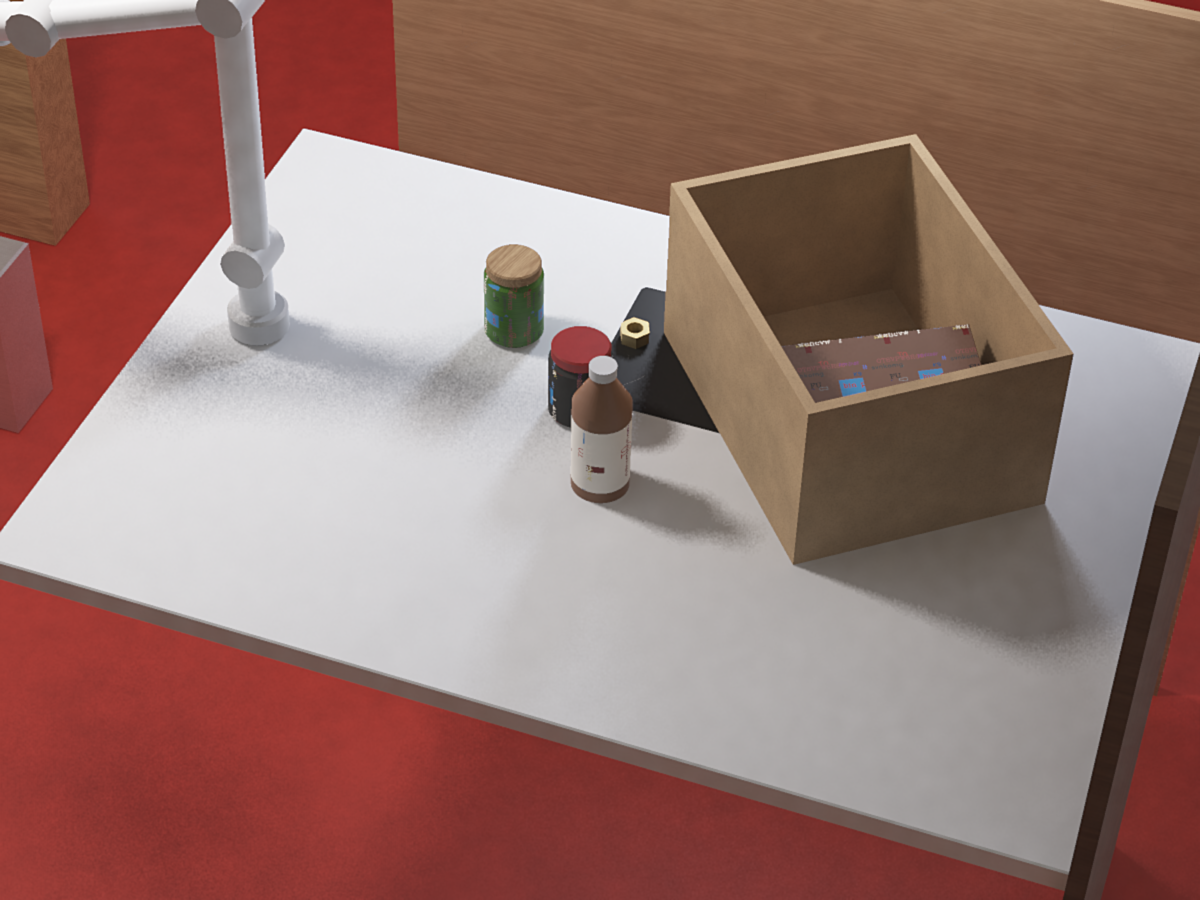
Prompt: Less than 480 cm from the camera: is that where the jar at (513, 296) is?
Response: Yes

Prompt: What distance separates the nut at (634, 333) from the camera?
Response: 305 cm

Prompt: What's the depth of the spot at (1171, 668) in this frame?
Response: 398 cm

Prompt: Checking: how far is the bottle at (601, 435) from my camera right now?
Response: 280 cm

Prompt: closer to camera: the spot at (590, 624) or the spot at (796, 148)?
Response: The spot at (590, 624)

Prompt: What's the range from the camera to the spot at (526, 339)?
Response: 304 cm

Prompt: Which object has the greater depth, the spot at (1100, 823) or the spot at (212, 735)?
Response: The spot at (212, 735)

